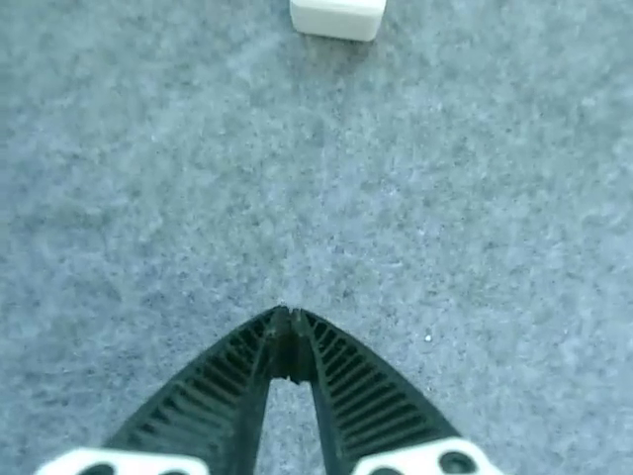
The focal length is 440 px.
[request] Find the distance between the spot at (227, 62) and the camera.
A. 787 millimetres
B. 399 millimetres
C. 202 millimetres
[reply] C
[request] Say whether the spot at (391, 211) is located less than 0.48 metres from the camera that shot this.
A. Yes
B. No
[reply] A
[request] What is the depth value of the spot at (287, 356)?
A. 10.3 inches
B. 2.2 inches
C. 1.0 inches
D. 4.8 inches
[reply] D
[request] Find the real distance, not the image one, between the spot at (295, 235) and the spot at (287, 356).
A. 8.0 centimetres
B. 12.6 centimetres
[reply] A
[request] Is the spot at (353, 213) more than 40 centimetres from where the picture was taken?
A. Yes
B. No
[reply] B
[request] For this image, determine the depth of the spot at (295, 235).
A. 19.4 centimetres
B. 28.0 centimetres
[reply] A
